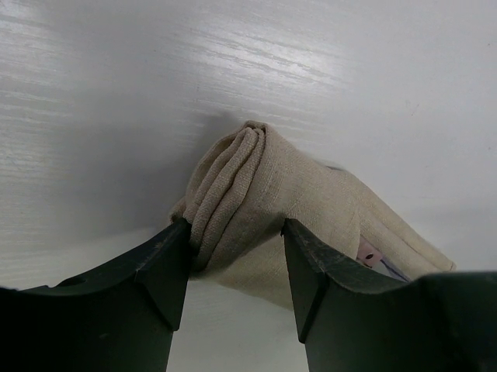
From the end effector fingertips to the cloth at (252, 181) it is 3 cm.
